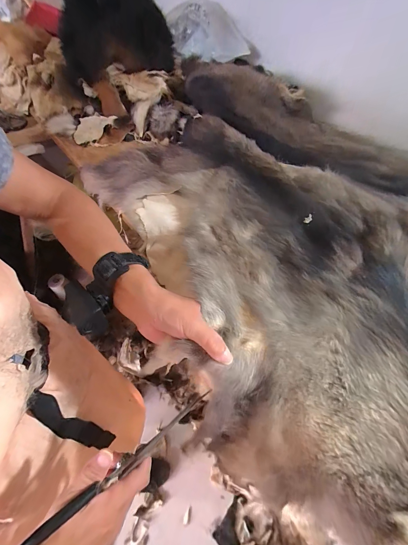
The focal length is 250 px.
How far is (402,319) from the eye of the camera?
30.4 centimetres

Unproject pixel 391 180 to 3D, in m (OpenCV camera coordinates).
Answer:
(0.369, -0.184, 0.483)

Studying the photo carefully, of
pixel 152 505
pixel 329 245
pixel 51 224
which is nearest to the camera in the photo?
pixel 51 224

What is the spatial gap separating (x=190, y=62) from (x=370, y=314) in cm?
73.9

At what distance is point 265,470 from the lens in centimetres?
27.1

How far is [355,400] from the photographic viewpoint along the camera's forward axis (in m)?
0.260

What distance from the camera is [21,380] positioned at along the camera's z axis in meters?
0.251

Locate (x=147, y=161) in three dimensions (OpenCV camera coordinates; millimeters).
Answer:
(-124, -244, 524)

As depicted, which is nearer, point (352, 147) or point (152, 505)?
point (352, 147)

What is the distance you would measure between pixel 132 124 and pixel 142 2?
1.065 ft

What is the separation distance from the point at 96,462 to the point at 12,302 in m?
0.179

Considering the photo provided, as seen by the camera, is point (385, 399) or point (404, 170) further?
point (404, 170)

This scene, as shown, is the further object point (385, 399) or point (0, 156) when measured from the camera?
point (385, 399)

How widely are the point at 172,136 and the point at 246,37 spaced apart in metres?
0.408

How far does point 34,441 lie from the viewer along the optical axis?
31.4 centimetres

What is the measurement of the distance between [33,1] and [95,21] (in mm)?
368

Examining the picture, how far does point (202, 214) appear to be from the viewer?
41.3cm

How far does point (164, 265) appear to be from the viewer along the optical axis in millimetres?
388

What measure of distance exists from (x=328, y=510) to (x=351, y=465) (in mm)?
48

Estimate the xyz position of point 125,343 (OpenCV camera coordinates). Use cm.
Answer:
(-36.9, 32.8, 116.5)

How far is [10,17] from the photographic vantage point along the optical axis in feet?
2.224

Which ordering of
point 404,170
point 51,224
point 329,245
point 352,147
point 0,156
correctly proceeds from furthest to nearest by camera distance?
point 352,147, point 404,170, point 329,245, point 51,224, point 0,156

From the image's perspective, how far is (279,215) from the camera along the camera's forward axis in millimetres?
416
